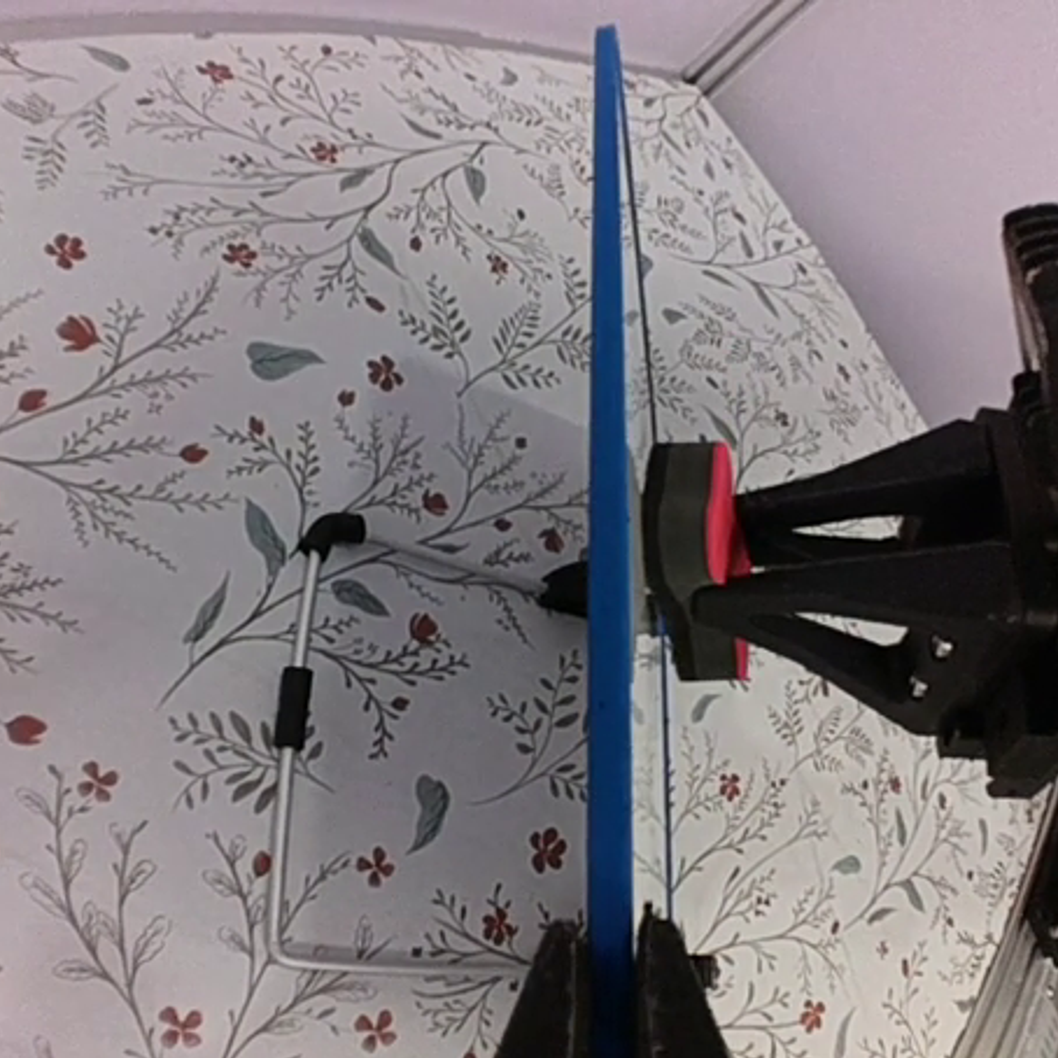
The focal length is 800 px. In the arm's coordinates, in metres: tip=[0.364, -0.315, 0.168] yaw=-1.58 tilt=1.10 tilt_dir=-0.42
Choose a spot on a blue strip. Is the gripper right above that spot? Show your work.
Blue strip: pixel (611, 565)
Spot straight below the gripper: (270, 930)
Error right in the image ~ -0.006 m (as if seen from straight overhead; perspective puts the point's pixel right of the landing spot)
Error up in the image ~ 0.051 m
Image right, in the arm's axes = (cos(yaw), sin(yaw)) = (cos(-1.58), sin(-1.58)) = (-0.009, -1.000)
Image up, in the arm's axes = (-sin(yaw), cos(yaw)) = (1.000, -0.009)
Move = error right * image right + error up * image up = -0.006 * (-0.009, -1.000) + 0.051 * (1.000, -0.009) = (0.051, 0.006) m
New position = tip + move = (0.364, -0.315) + (0.051, 0.006) = (0.415, -0.309) m
Length of the move = sqrt(0.051**2 + 0.006**2) = 0.051 m
Lined up (within 0.02 m)? 0.051 >= 0.02, so no
